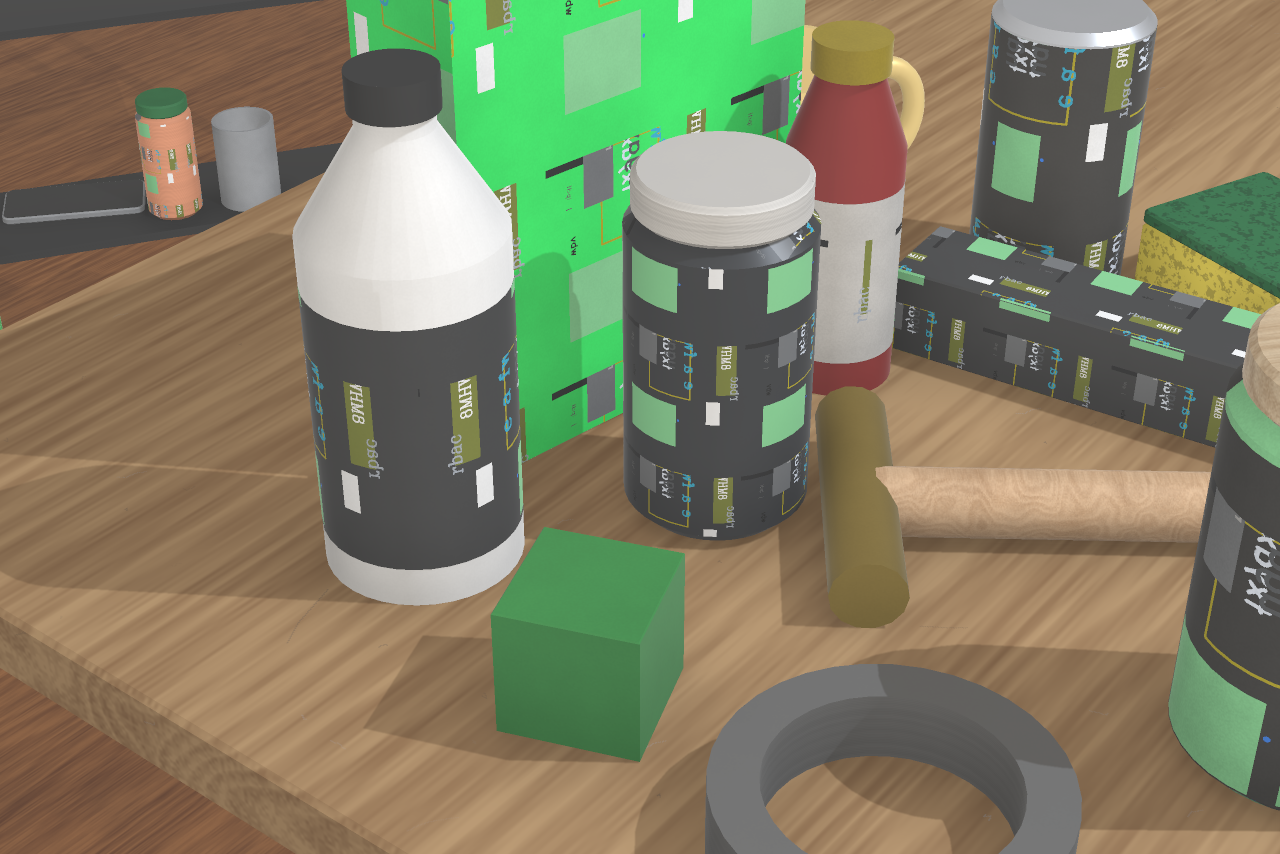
depth from camera for the surface at (716, 159)
(1) 34.6 cm
(2) 18.0 cm
(3) 66.8 cm
(4) 128.9 cm
Answer: 3
Between the jar @ (719, 332) and the hammer @ (966, 506), what's the distance?
(1) 29.9 cm
(2) 11.1 cm
(3) 48.9 cm
(4) 18.2 cm
Answer: 2
How far from the camera would you say the hammer @ (966, 506) is?
(1) 101.5 cm
(2) 47.8 cm
(3) 148.0 cm
(4) 69.6 cm
Answer: 4
Given 110 cm, is the jar @ (719, 332) nearer the camera than that?
(1) Yes
(2) No
Answer: 1
How far would I have to move to get from the bottle @ (854, 200) to the surface at (224, 243) in a straight line?
(1) 13.0 cm
(2) 20.0 cm
(3) 30.7 cm
Answer: 3
If I'm looking through this camera, how far away is the bottle @ (854, 200)?
(1) 7.3 cm
(2) 34.4 cm
(3) 15.8 cm
(4) 74.6 cm
Answer: 4
